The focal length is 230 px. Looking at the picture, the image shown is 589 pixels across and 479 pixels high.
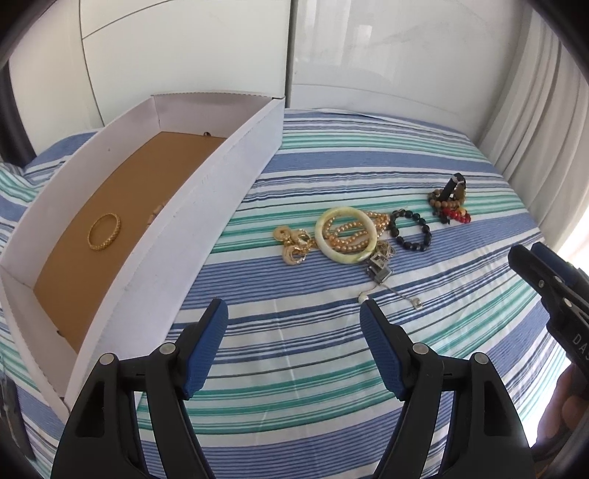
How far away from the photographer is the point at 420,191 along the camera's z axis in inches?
14.02

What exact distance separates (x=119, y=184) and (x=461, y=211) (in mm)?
609

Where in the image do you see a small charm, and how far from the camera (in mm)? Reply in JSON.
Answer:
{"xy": [418, 303], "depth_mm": 239}

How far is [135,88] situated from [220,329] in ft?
1.94

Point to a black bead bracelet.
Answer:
(410, 229)

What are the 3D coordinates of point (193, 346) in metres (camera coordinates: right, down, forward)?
(-0.037, 0.039, 0.074)

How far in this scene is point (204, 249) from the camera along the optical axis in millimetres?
244

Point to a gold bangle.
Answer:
(104, 231)

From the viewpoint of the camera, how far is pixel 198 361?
74mm

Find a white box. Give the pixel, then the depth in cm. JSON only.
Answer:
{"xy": [221, 191], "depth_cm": 24.0}

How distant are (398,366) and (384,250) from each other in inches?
8.69

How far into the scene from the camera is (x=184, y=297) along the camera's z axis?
223 millimetres

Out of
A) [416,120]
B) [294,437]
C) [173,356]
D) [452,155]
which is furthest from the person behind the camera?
[416,120]

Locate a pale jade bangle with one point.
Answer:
(345, 234)

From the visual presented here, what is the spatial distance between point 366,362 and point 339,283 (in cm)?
9.4

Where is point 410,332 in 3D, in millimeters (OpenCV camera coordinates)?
(134, 101, 218)

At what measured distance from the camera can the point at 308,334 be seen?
0.22 meters

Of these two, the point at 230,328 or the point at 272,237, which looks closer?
the point at 230,328

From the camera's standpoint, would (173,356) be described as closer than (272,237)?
Yes

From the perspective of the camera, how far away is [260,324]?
0.22m

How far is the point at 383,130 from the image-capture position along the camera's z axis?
47.8 centimetres

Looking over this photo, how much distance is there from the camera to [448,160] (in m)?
0.44
